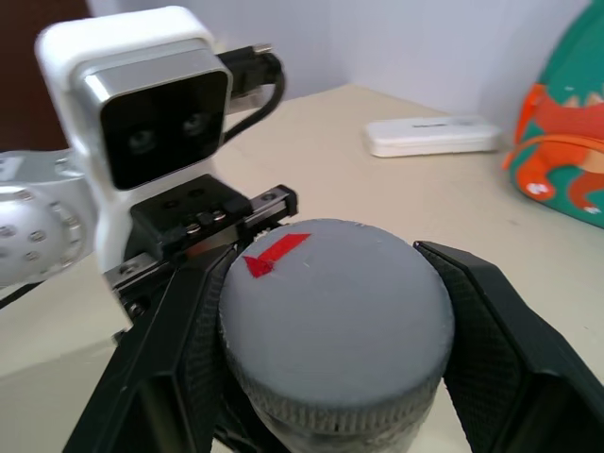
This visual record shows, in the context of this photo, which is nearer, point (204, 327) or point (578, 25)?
point (204, 327)

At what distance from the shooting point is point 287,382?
0.215 ft

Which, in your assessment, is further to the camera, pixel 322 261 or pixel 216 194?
pixel 216 194

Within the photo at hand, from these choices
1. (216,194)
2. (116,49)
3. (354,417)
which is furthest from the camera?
(216,194)

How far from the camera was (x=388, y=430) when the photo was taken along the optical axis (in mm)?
69

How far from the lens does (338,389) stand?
6.4 centimetres

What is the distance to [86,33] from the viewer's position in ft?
0.32

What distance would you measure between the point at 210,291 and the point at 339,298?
0.086 feet

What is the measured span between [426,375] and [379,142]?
49.2cm

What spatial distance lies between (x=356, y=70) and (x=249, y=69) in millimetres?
751

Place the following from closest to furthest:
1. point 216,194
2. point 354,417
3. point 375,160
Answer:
point 354,417, point 216,194, point 375,160

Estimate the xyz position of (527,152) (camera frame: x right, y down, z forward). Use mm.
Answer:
(257, -84, 415)

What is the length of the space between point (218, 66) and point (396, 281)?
0.273 feet

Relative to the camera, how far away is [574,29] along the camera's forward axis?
38.0 centimetres

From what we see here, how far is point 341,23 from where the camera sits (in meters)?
0.80

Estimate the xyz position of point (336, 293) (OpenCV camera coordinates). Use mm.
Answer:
(8, 14, 77)

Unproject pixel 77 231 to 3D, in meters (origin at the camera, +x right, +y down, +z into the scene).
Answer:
(-0.110, 0.002, 0.185)

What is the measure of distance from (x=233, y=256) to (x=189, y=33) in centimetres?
7.0

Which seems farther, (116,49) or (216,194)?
(216,194)

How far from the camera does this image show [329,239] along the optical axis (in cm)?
8.9

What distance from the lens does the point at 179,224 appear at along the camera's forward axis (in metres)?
0.13

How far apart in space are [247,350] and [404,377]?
29 mm

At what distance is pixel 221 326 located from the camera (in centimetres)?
7.6
